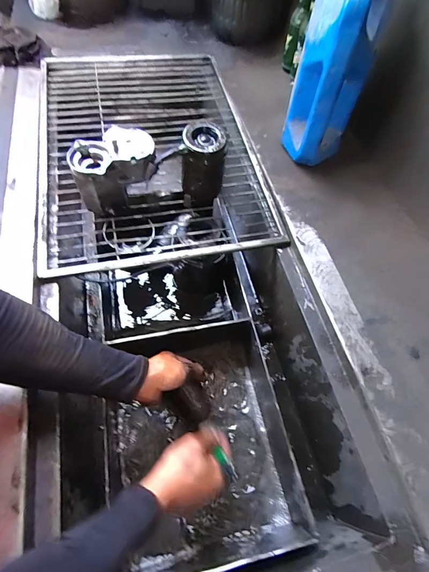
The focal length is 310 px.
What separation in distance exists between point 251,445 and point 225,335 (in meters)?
0.21

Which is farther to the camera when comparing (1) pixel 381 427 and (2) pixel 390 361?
(2) pixel 390 361

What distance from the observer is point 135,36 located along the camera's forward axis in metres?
0.89

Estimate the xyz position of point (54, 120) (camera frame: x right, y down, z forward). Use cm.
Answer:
(-34.8, -36.0, 66.6)

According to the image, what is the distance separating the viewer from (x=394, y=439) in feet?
1.31

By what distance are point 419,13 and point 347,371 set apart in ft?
1.86

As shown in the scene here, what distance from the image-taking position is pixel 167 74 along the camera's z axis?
78.3 cm

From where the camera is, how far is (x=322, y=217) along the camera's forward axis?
58.5 centimetres

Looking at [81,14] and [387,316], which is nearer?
[387,316]

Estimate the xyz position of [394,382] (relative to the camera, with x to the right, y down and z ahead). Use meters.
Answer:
(0.256, 0.137, 0.435)

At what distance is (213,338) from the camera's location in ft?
2.14

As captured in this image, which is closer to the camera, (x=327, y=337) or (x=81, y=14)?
(x=327, y=337)

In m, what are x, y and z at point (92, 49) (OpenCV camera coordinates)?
(-0.328, -0.636, 0.823)

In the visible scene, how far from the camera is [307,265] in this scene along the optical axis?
52.8 cm

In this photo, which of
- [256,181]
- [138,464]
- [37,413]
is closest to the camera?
[37,413]

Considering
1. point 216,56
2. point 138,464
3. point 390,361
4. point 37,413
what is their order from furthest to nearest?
point 216,56, point 138,464, point 390,361, point 37,413

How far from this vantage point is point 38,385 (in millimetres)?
363

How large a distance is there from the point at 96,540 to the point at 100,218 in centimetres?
46.4

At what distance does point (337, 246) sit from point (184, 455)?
0.42 m

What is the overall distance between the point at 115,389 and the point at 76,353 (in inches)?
3.07

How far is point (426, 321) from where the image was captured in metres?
0.47

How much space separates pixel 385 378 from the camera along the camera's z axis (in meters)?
0.44
